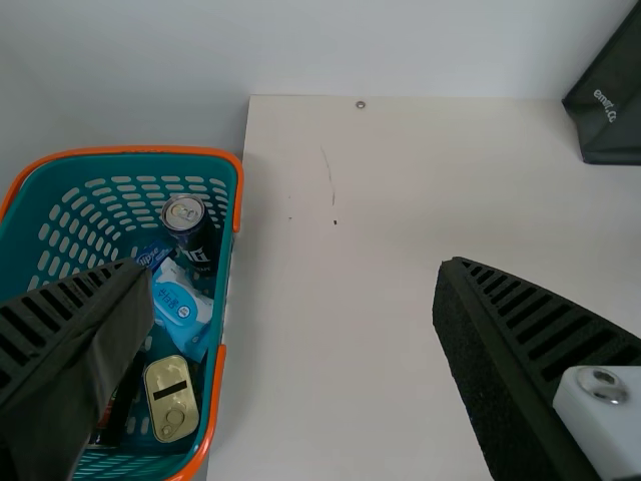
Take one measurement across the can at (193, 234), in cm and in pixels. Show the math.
Physical size ≈ 5.6 cm
Edges: (177, 246), (212, 222)
Size in the image = √((212 - 177)² + (246 - 222)²) = 42 px
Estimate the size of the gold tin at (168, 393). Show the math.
Physical size ≈ 10.0 cm
Edges: (161, 358), (179, 438)
Size in the image = √((179 - 161)² + (438 - 358)²) = 82 px
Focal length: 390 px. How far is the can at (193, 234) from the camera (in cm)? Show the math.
Depth = focal length × physical size / size in the image = 390 × 5.6 / 42 = 52.0 cm
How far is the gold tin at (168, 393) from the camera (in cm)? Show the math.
Depth = focal length × physical size / size in the image = 390 × 10.0 / 82 = 47.6 cm
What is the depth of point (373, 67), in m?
0.557
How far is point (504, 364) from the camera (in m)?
0.077
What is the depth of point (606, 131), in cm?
51.4
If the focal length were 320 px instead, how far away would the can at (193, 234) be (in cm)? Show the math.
Depth = focal length × physical size / size in the image = 320 × 5.6 / 42 = 42.7 cm
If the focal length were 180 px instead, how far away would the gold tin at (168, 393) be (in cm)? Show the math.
Depth = focal length × physical size / size in the image = 180 × 10.0 / 82 = 22.0 cm
